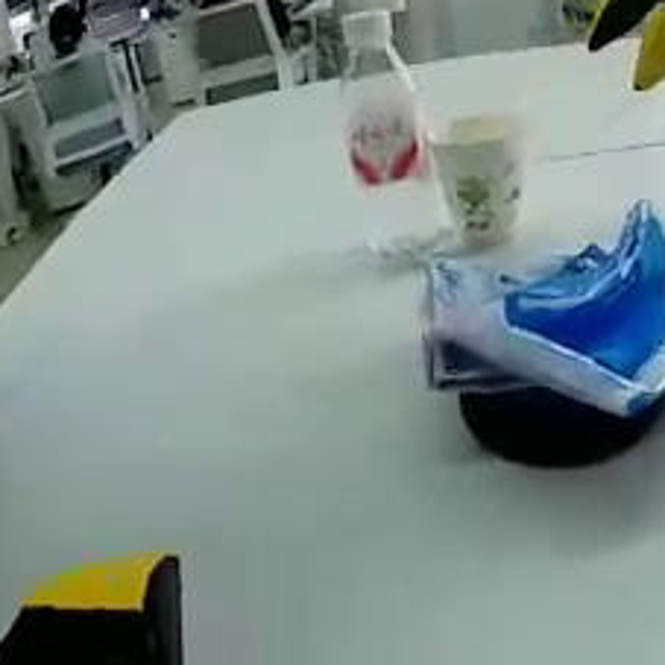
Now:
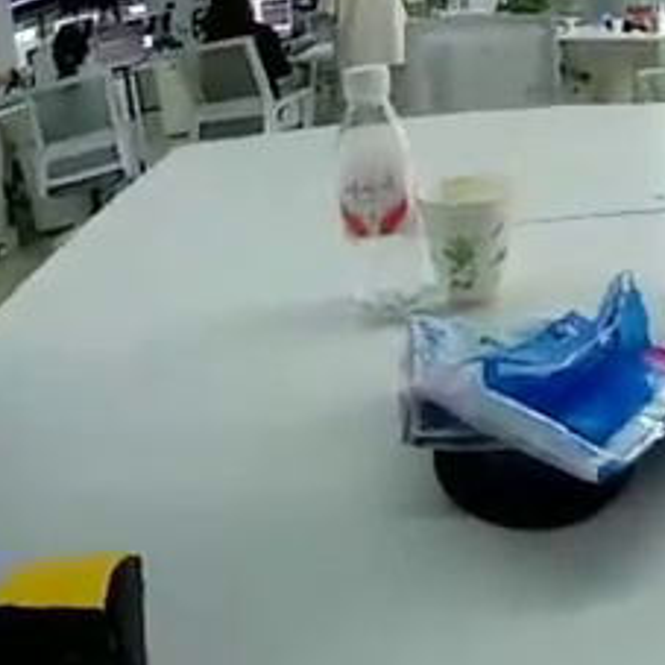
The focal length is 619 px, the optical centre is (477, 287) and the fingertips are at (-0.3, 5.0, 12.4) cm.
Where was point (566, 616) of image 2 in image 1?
[601, 556]
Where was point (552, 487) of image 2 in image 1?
[582, 422]
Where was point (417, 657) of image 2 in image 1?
[453, 606]
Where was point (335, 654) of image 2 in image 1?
[370, 608]
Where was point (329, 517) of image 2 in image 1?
[357, 468]
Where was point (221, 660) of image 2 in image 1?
[258, 623]
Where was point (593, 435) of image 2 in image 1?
[620, 367]
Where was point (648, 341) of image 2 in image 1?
out of view
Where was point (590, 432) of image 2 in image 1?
[617, 364]
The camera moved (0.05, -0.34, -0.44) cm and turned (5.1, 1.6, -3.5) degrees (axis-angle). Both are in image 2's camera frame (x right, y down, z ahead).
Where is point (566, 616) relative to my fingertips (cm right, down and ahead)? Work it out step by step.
Match in image 1: (601, 556)
Lens distortion: too large to triangulate
Depth ≈ 21.9 cm
Right of the camera ≈ 3.6 cm
Down from the camera ≈ 13.1 cm
From the fingertips = (right, down, depth) - fingertips = (3.6, 13.1, 21.9) - (-0.3, 5.0, 12.4) = (3.9, 8.1, 9.5) cm
Would closing now pinch that exact spot? no
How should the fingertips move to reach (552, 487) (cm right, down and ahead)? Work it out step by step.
Match in image 1: (582, 422)
Lens distortion: small
With the camera's turn undone = (582, 422) rotated by (-5.1, -1.6, 3.5) degrees = (556, 486)
Parallax in x = 556 - 552 = 4 px, too small to triangulate
Depth ≈ 27.8 cm
Right of the camera ≈ 3.5 cm
Down from the camera ≈ 9.4 cm
From the fingertips = (right, down, depth) - fingertips = (3.5, 9.4, 27.8) - (-0.3, 5.0, 12.4) = (3.8, 4.4, 15.4) cm
Would closing now pinch that exact spot? no
